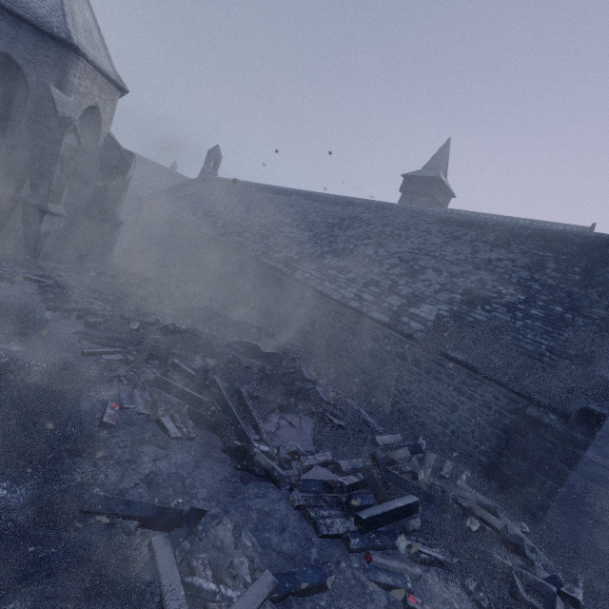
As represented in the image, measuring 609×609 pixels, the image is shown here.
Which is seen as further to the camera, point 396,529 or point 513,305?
point 513,305

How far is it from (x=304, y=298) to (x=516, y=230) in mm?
10088

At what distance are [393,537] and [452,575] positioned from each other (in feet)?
3.68

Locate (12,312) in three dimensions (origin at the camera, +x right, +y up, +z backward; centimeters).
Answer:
(-718, -20, -749)

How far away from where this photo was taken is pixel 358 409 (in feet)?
31.6

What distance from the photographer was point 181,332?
9.02 meters

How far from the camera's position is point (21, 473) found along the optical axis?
155 inches

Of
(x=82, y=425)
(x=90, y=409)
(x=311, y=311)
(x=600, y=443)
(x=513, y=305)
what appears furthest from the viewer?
(x=600, y=443)

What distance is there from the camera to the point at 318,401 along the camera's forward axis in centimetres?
816

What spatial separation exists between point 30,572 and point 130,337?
19.4 feet

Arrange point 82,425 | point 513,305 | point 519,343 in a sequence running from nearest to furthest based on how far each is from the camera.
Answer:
point 82,425 → point 519,343 → point 513,305

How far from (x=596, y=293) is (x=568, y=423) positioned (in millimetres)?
5323

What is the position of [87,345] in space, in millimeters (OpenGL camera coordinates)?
(-5383, -1025, -7539)

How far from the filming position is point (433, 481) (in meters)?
6.78

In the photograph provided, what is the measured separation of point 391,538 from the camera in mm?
5215

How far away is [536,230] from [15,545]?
17649 mm

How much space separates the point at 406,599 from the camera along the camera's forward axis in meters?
4.32

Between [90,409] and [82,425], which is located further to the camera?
[90,409]

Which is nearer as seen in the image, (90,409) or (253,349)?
(90,409)

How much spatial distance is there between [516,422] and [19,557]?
382 inches

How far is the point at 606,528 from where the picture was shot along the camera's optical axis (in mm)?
8695

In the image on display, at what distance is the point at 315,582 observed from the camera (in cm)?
398

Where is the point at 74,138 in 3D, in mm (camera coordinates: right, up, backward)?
(-7694, 5560, -10195)
